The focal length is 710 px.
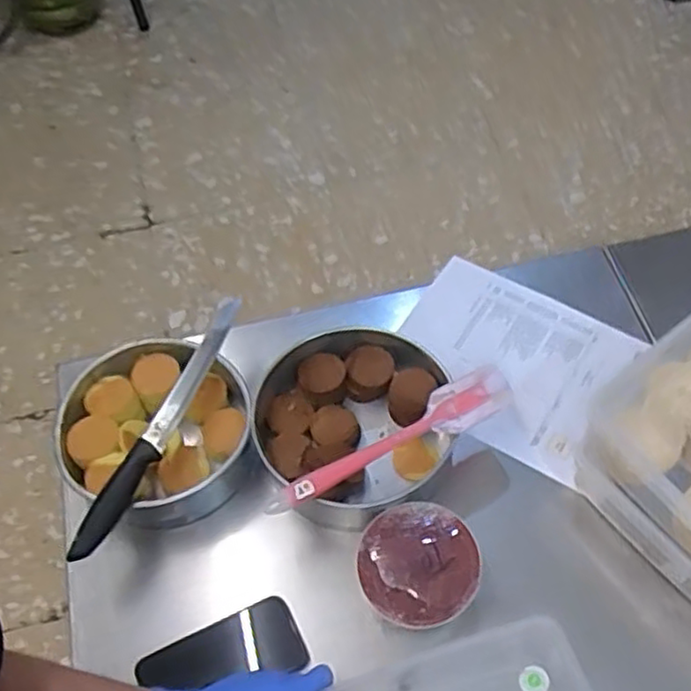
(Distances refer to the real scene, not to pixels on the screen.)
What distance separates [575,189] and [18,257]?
4.883 ft

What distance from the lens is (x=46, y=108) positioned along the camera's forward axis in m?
2.222

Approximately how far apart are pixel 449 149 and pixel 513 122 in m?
0.204

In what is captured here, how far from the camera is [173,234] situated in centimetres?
193.9

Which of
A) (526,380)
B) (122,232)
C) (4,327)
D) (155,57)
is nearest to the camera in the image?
(526,380)

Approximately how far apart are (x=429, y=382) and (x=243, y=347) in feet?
0.818

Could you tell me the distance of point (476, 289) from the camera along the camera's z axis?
849mm

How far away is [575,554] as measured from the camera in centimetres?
67.9

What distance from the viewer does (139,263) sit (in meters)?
1.893

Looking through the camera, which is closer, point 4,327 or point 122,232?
point 4,327

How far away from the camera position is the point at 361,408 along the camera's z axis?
0.781 m

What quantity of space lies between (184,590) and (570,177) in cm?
167.6

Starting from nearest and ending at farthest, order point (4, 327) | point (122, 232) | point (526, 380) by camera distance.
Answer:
point (526, 380)
point (4, 327)
point (122, 232)

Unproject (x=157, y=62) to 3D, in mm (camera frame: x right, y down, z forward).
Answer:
(-562, -843, 2327)

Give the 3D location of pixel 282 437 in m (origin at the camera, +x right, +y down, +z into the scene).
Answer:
(-0.066, 0.099, 0.753)

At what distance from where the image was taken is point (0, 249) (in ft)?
6.434

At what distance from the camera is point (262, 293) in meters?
1.923

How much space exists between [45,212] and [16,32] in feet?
2.231

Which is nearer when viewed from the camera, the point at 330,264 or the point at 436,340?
the point at 436,340

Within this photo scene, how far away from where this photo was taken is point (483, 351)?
0.808 m

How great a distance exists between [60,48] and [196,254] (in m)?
0.917

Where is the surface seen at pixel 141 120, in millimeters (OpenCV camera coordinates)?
(-577, -631, 2177)
